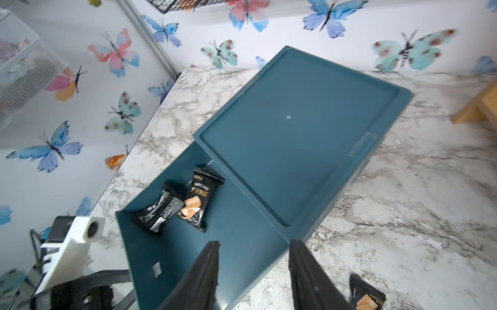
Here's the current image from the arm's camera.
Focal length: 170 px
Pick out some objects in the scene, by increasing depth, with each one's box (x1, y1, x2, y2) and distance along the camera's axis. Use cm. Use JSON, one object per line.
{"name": "teal plastic box", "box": [116, 47, 412, 310], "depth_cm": 20.3}
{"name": "teal box lid", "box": [194, 47, 412, 241], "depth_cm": 20.7}
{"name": "black snack packet", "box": [131, 183, 185, 234], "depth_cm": 26.2}
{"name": "black snack packet", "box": [178, 166, 224, 232], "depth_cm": 27.2}
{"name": "black snack packet", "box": [349, 273, 386, 310], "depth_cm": 28.5}

